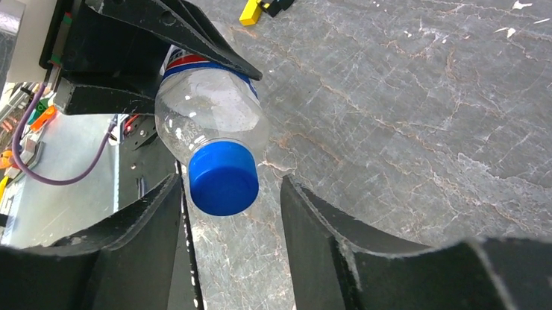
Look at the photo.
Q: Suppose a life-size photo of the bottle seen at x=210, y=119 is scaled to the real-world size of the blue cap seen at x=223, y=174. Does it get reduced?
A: Yes.
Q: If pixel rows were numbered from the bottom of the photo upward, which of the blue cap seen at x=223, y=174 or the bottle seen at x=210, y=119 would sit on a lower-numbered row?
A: The blue cap.
